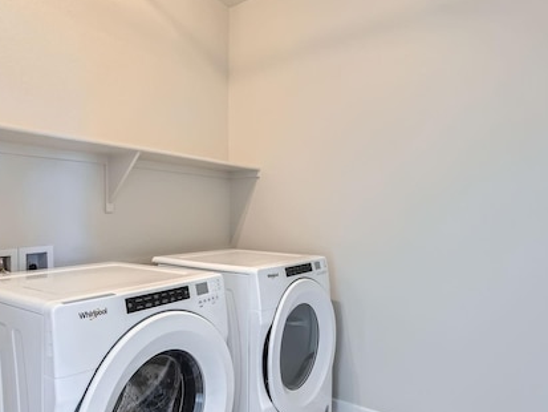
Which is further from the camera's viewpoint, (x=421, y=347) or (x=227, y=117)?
(x=227, y=117)

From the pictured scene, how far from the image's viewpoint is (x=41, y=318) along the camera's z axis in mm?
831

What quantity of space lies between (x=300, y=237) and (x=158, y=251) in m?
0.82

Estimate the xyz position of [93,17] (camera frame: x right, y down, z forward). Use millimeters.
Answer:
(-852, -882, 1700)

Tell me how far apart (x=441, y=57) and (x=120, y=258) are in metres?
1.84

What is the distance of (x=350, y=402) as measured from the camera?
202 cm

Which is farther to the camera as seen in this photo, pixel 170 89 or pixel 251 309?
pixel 170 89

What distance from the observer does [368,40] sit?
200 centimetres

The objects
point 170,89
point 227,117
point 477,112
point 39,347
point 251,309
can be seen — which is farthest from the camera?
point 227,117

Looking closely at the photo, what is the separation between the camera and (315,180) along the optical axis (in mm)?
2161

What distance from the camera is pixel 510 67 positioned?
5.46ft

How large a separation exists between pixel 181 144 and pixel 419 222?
138 cm

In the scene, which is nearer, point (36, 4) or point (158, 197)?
point (36, 4)

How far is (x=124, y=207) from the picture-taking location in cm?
182

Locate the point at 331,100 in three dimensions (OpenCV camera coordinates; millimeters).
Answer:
(316, -596, 2110)

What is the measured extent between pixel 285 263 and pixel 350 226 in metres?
0.58

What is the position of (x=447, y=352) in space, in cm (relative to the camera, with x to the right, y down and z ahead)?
(82, 69, 178)

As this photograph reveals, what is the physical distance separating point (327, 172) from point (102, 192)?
3.92 feet

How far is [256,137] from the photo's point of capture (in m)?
2.39

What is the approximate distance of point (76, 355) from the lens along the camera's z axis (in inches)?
32.7

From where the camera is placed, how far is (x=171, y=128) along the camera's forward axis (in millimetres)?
2102

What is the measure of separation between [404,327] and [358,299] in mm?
254

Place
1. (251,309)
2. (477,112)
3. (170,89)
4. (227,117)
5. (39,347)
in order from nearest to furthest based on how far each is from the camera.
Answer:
(39,347) → (251,309) → (477,112) → (170,89) → (227,117)
